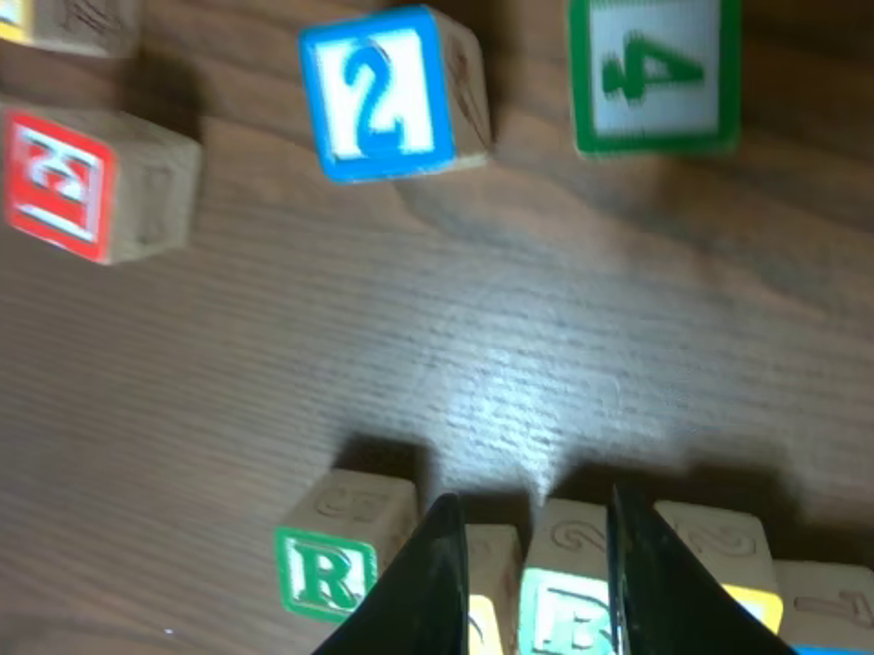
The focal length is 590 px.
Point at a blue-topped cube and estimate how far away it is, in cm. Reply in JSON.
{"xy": [392, 62], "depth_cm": 11.6}
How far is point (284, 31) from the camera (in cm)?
14.9
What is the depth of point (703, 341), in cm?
15.0
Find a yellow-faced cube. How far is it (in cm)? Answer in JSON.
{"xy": [723, 535], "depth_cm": 15.2}
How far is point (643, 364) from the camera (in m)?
0.15
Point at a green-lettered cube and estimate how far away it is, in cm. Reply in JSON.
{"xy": [656, 48], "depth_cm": 10.5}
